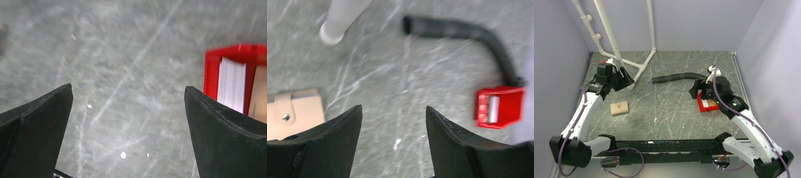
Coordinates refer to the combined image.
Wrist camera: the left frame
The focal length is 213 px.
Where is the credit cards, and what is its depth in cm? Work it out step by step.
Location: (232, 83)
Edge pixels: (218, 84), (244, 86)
Apparent size = sqrt((244 - 218)**2 + (86 - 84)**2) = 26 px
Real size ~ 3.4 cm
Distance from the camera = focal length * real size / apparent size = 213 * 3.4 / 26 = 27.9 cm
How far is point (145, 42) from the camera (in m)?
0.38
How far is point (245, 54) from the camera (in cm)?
27.1
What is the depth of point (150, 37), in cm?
38.1
